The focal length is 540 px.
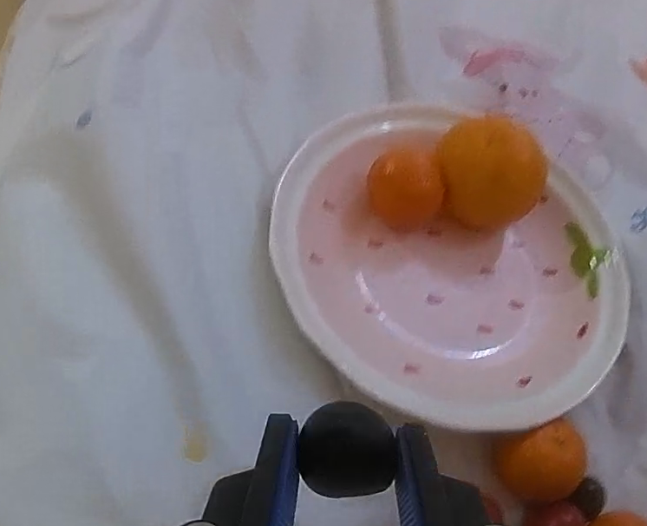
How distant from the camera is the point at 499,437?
9.21 inches

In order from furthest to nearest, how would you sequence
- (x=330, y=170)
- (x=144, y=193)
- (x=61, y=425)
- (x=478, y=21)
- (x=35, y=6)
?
(x=478, y=21) → (x=35, y=6) → (x=330, y=170) → (x=144, y=193) → (x=61, y=425)

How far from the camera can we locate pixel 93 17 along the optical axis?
32.4 centimetres

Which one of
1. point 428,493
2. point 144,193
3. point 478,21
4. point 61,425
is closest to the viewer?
point 428,493

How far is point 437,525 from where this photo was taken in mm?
80

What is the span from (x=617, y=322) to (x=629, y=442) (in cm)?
6.6

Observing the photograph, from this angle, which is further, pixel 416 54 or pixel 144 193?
pixel 416 54

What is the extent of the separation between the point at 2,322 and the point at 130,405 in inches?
3.43

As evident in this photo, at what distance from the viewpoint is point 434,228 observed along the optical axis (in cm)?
29.7

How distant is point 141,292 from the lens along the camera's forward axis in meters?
0.23

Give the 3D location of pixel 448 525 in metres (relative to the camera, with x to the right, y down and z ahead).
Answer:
(0.021, 0.043, 0.079)

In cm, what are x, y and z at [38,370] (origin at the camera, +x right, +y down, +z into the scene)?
(-13.1, 4.7, 21.7)

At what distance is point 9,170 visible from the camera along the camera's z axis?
0.903ft

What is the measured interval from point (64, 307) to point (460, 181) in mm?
208

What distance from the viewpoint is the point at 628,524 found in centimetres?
19.7

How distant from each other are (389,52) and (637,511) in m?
0.32

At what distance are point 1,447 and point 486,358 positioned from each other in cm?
24.1

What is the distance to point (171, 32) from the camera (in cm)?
32.9

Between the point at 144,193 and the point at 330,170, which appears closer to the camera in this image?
the point at 144,193

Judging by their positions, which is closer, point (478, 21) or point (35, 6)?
point (35, 6)

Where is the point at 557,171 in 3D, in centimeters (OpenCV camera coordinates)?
(14.4, -5.9, 30.6)

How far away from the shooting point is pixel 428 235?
0.967ft

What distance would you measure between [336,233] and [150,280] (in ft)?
0.33
